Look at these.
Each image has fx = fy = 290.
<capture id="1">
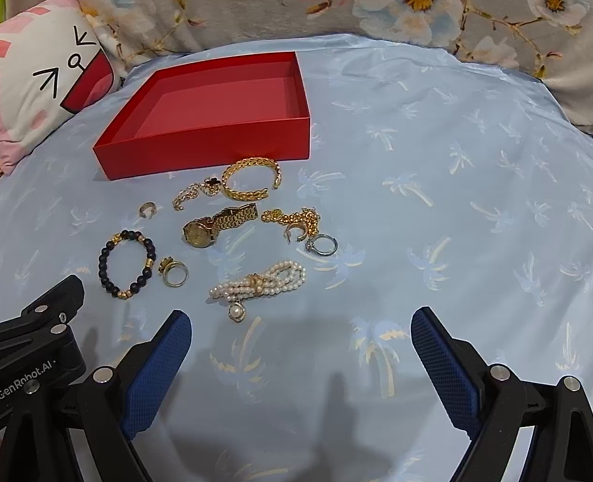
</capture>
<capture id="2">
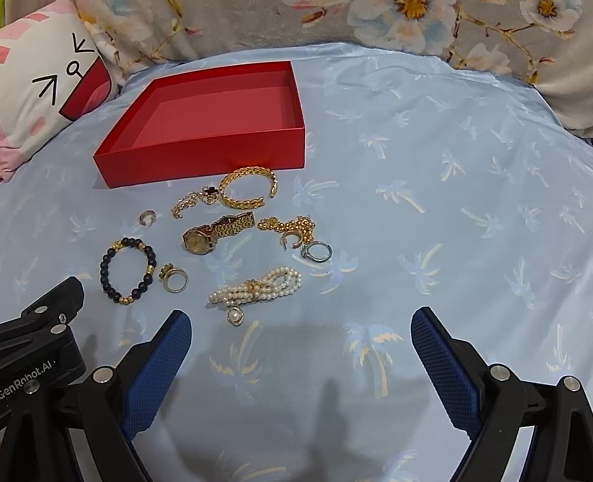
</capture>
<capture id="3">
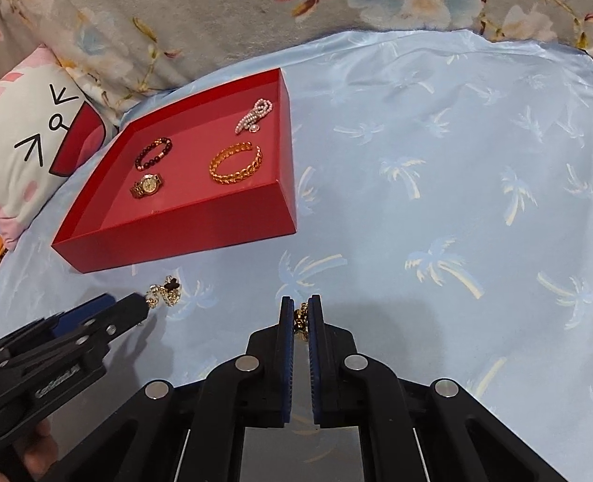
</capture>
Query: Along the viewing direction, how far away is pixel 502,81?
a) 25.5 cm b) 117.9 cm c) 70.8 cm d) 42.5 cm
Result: a
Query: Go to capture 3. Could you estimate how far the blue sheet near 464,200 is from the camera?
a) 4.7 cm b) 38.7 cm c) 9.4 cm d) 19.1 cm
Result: d
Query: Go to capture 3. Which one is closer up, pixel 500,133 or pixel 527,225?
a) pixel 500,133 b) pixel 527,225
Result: b
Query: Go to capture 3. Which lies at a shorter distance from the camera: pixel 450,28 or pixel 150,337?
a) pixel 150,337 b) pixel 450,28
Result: a
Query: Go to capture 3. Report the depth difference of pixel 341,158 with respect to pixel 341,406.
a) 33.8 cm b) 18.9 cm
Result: b
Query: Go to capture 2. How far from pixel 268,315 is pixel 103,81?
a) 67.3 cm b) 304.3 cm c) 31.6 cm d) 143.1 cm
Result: a
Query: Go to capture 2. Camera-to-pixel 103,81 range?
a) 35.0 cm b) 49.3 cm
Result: b
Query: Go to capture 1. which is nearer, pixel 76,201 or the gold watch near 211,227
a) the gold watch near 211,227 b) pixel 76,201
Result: a
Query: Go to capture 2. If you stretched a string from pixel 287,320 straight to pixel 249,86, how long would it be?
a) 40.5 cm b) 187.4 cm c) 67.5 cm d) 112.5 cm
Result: a
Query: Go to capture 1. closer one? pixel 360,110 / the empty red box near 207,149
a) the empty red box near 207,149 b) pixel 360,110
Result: a
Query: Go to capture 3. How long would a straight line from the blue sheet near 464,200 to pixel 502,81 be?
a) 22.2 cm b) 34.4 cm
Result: a
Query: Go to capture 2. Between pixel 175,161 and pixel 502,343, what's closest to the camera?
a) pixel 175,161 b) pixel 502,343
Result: b
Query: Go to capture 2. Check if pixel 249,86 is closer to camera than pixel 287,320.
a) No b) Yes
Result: a
